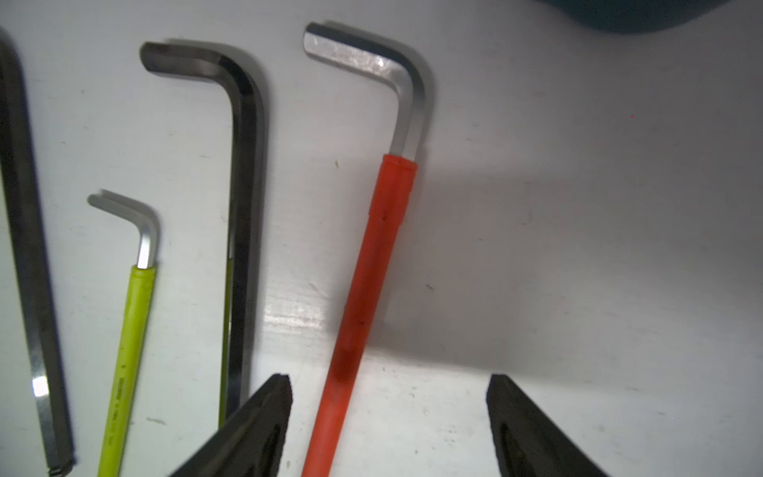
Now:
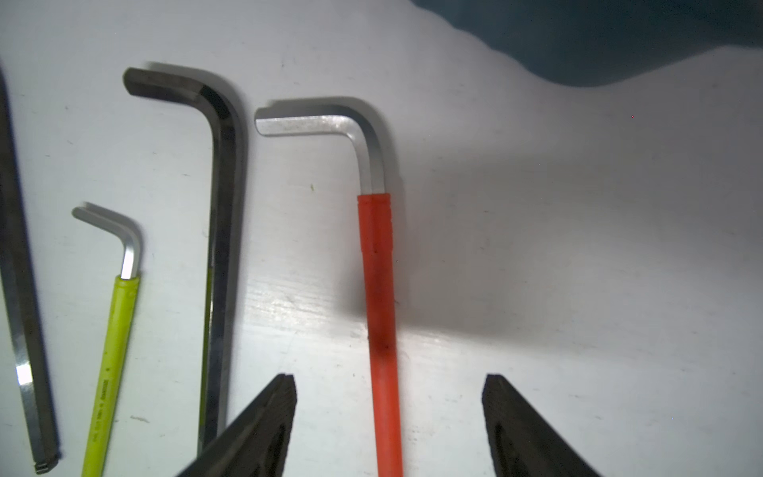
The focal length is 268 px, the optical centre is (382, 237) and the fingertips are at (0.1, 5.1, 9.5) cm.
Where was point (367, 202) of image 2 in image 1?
[393, 164]
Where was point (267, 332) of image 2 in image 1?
[290, 324]
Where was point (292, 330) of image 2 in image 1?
[316, 321]
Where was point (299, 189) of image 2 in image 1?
[323, 166]
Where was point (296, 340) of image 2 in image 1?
[320, 331]
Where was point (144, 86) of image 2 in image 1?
[162, 60]
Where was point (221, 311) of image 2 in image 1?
[241, 300]
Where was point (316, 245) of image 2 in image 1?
[341, 227]
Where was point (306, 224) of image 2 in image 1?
[331, 204]
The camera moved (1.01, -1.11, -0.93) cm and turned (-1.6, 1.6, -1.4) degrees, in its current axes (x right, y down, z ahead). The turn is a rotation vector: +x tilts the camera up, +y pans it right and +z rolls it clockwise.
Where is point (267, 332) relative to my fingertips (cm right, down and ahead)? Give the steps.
In image 1: (290, 324)
Lens distortion: small
Without the rotation = (290, 324) rotated by (1.6, -1.6, 1.4) degrees = (280, 314)
Shift in y = 314 - 332 = -18 px
Pixels from centre = 314 - 237 = 77 px
Depth = (focal length * move down - pixels from centre * move ahead) / shift = (268 * (-1.11) - 77 * (-0.93)) / (-18) = (-297.48 - (-71.61)) / (-18) = -225.87 / (-18) = 12.5 cm
Right of the camera: about -5.4 cm
Down from the camera: about 4.2 cm
Offset = (right, down, depth) - fingertips = (-5.4, 4.2, 12.5) - (0.1, 5.1, 9.5) = (-5.5, -0.9, 3.0) cm
Between the fingers? no
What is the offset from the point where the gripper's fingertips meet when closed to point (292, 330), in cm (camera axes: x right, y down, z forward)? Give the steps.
In image 1: (316, 321)
Lens distortion: small
Without the rotation = (316, 321) rotated by (1.6, -1.6, 1.4) degrees = (307, 312)
Shift in y = 312 - 330 = -18 px
Pixels from centre = 312 - 237 = 75 px
Depth = (focal length * move down - pixels from centre * move ahead) / shift = (268 * (-1.11) - 75 * (-0.93)) / (-18) = (-297.48 - (-69.75)) / (-18) = -227.73 / (-18) = 12.7 cm
Right of the camera: about -4.2 cm
Down from the camera: about 4.1 cm
Offset = (right, down, depth) - fingertips = (-4.2, 4.1, 12.7) - (0.1, 5.1, 9.5) = (-4.3, -1.0, 3.2) cm
Between the fingers? no
